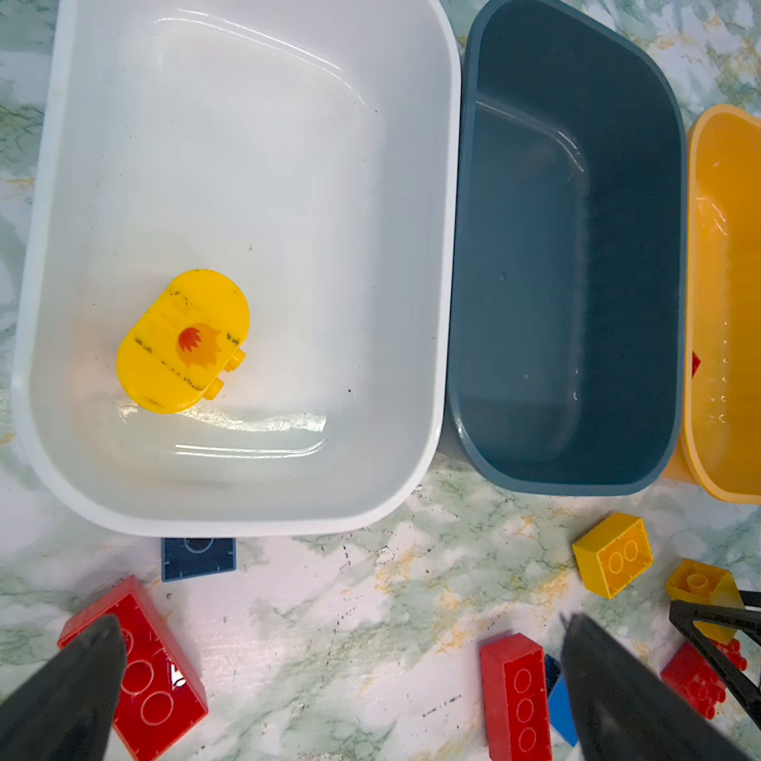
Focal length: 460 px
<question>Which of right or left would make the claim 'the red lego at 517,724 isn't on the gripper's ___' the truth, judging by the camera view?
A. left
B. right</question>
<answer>A</answer>
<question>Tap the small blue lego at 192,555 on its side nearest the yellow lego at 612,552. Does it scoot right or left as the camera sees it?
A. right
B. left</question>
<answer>B</answer>
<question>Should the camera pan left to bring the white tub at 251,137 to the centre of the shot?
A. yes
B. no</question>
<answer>A</answer>
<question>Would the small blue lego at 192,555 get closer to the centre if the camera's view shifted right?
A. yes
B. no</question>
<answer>B</answer>
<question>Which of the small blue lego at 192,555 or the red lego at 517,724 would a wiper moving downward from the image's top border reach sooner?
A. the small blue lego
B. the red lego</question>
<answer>A</answer>
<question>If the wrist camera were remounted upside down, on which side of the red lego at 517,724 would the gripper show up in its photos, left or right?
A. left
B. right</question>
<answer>B</answer>
